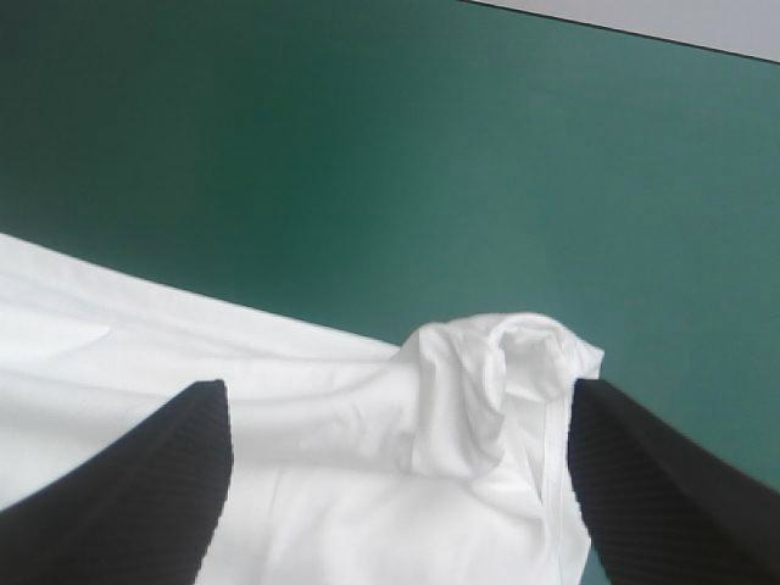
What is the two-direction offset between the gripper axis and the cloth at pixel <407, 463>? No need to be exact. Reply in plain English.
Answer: In the tool frame, pointing the fingers straight at the cloth at pixel <407, 463> calls for a shift of 1cm to the right and 12cm down.
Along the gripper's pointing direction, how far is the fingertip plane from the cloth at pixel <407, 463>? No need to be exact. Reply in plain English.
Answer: The remaining forward travel before the fingers are even with the cloth at pixel <407, 463> is 14cm.
